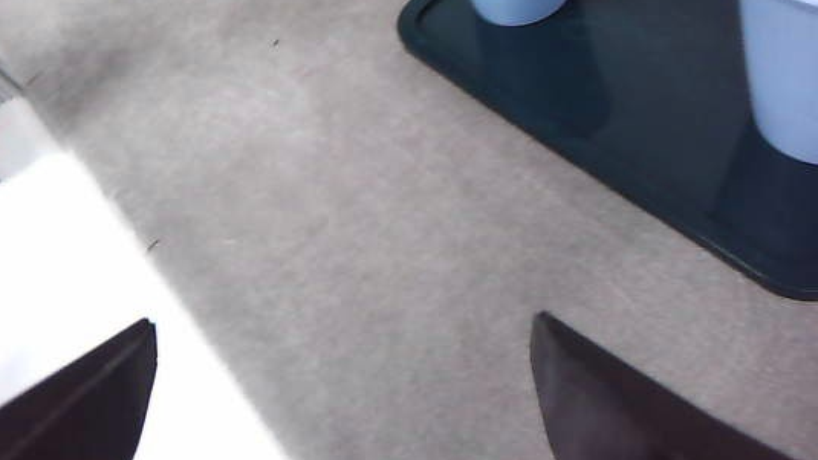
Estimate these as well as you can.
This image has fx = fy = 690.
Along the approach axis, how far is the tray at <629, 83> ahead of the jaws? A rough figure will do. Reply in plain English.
Around 230 mm forward.
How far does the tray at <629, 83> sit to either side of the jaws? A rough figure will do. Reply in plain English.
Looks like 142 mm to the right.
